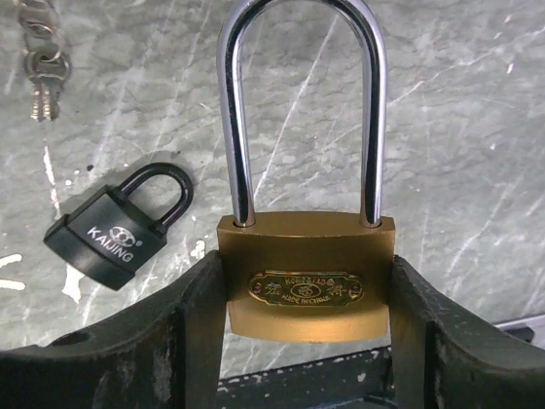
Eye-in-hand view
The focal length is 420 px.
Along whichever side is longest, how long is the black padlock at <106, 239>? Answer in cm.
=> ~9 cm
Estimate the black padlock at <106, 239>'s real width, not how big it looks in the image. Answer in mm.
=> ~53 mm
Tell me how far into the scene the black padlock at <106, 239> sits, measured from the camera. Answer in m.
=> ~0.26 m
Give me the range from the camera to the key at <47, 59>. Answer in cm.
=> ~23 cm
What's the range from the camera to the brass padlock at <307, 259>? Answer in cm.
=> ~13 cm
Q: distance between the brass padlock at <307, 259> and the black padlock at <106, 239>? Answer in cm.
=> ~18 cm
